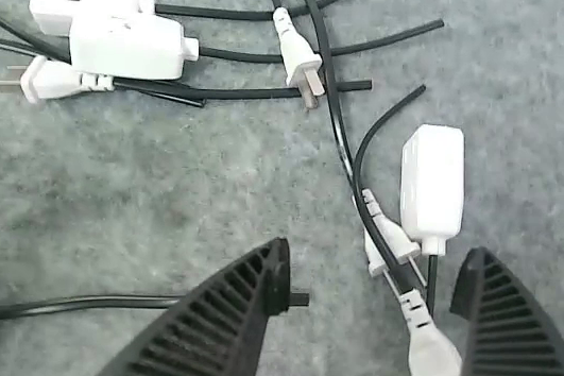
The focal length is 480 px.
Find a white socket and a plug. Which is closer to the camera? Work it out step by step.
White socket: at (432, 181), depth: about 19.8 cm
Plug: at (302, 58), depth: about 23.1 cm
Comparison: 19.8 < 23.1
Closer: white socket
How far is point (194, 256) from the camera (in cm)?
20.9
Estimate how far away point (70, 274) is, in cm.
20.3
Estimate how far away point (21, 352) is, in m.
0.191
